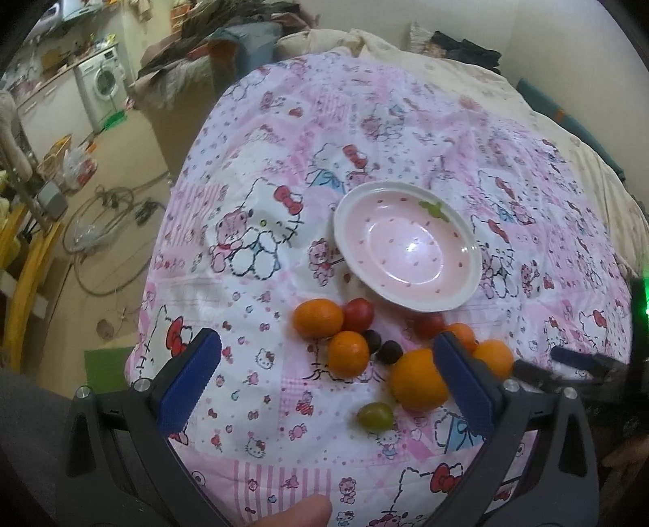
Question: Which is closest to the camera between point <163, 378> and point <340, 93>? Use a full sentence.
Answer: Of point <163, 378> and point <340, 93>, nearest the camera position is point <163, 378>.

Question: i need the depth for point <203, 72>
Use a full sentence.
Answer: Along the camera's viewing axis, point <203, 72> is 48.3 centimetres out.

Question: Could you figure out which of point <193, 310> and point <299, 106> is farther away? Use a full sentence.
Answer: Looking at point <193, 310> and point <299, 106>, the one further back is point <299, 106>.

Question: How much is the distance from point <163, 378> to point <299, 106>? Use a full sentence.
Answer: A string stretched from point <163, 378> to point <299, 106> would measure 49.9 centimetres.

